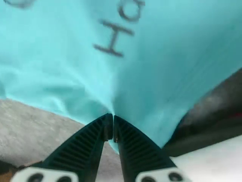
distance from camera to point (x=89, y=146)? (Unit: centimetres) 9.6 centimetres.
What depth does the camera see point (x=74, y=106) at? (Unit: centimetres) It's 14.6 centimetres away.
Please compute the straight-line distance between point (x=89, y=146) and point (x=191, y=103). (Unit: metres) Roughly 0.079 metres.
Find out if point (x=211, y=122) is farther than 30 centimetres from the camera No
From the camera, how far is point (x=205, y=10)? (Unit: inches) Approximately 3.8 inches.
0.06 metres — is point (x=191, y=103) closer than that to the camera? No
